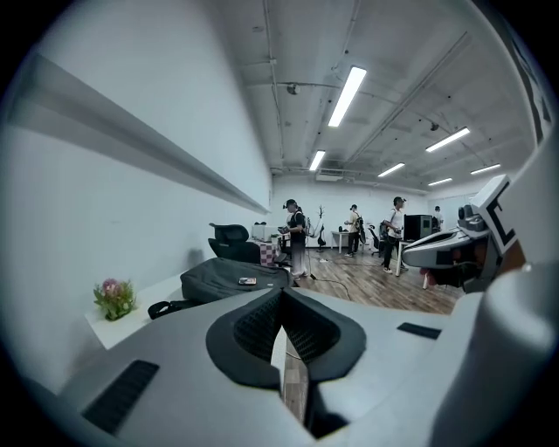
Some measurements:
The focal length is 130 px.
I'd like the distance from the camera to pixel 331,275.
248 centimeters
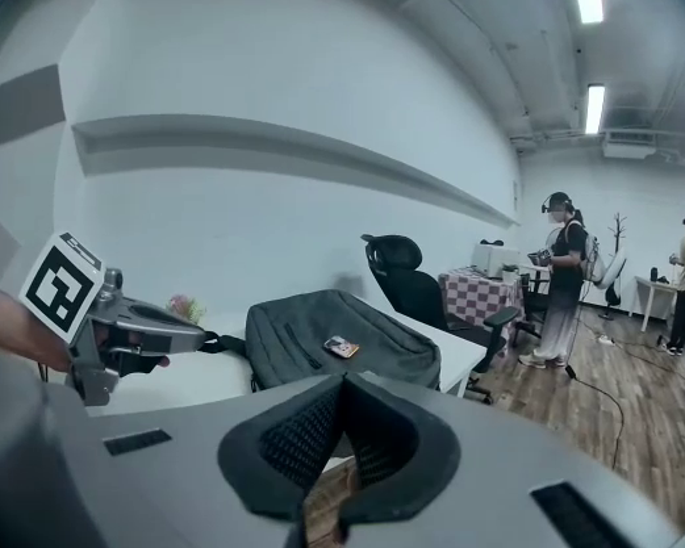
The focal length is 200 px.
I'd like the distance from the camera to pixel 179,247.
64 centimeters
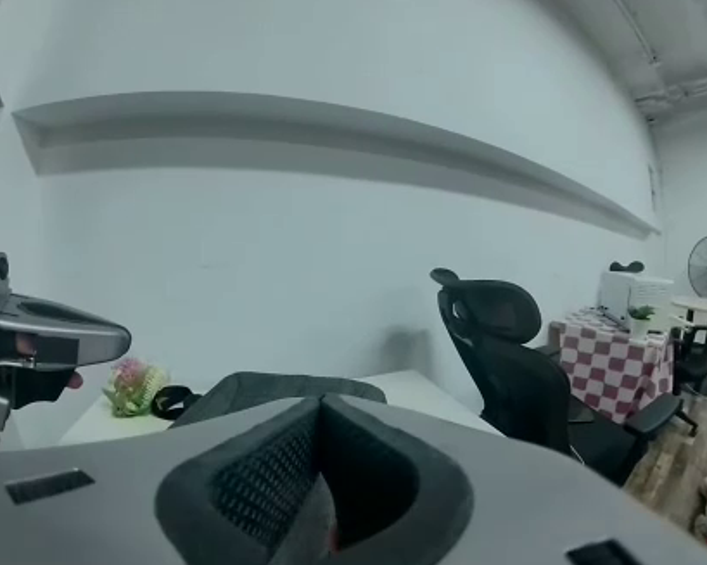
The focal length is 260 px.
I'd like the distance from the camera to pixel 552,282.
131 centimeters
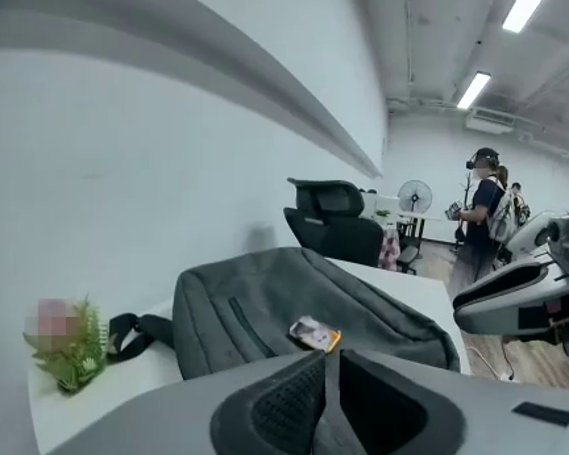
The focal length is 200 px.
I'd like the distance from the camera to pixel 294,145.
116 centimeters
